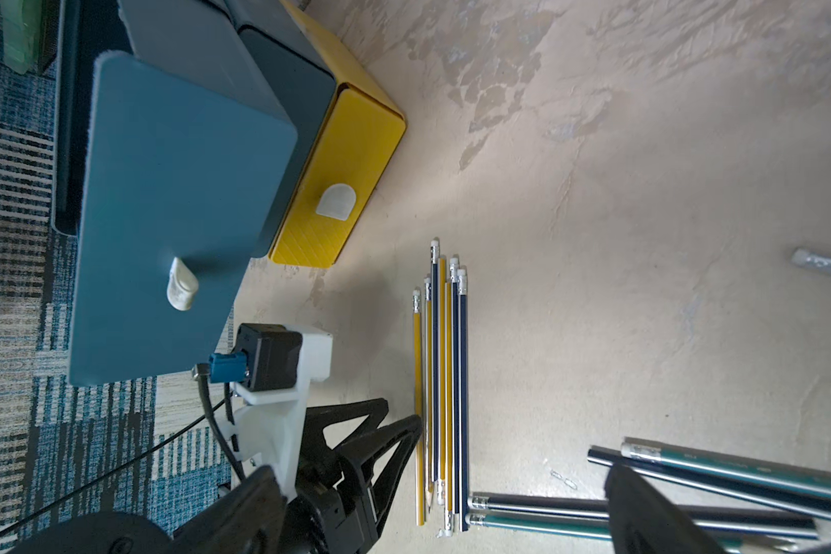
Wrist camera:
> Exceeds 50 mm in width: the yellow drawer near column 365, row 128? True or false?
True.
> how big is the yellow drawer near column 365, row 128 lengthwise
I'd guess 7.0 in.
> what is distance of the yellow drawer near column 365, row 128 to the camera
Approximately 12.1 in.
